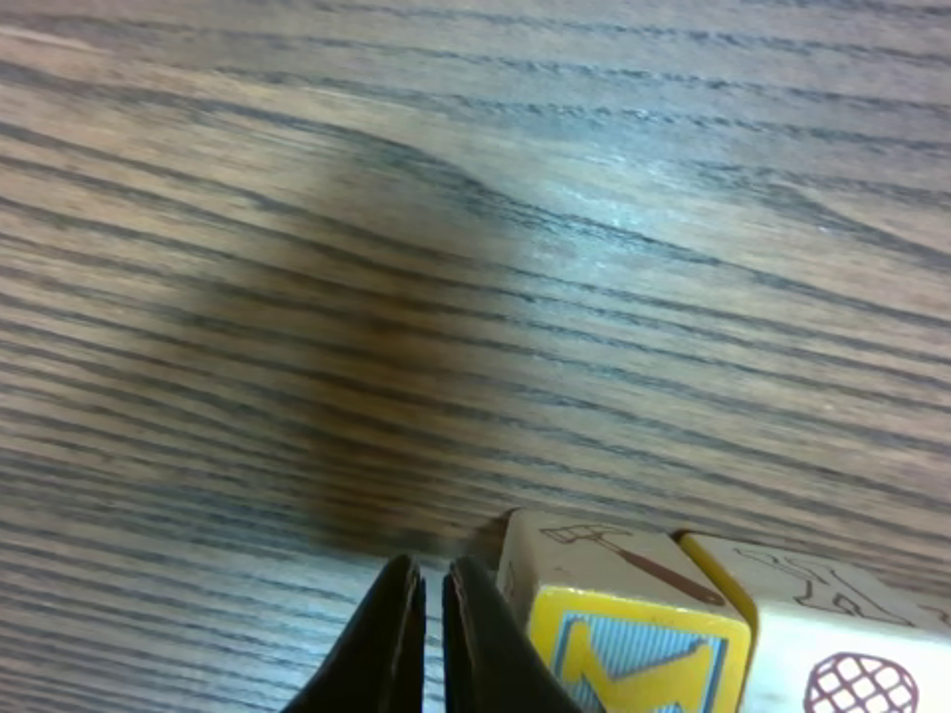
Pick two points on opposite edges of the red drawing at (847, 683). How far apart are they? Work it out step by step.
Physical size ~ 1.4 cm
Edges: (809, 683), (914, 683)
Size in the image = 914 - 809 = 105 px
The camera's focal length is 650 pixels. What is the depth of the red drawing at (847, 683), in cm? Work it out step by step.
Depth = focal length * physical size / size in the image = 650 * 1.4 / 105 = 8.7 cm
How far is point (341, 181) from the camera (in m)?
0.109
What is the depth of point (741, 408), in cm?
11.2
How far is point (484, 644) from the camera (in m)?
0.066
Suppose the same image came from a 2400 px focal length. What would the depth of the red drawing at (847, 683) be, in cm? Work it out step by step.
Depth = focal length * physical size / size in the image = 2400 * 1.4 / 105 = 32.0 cm
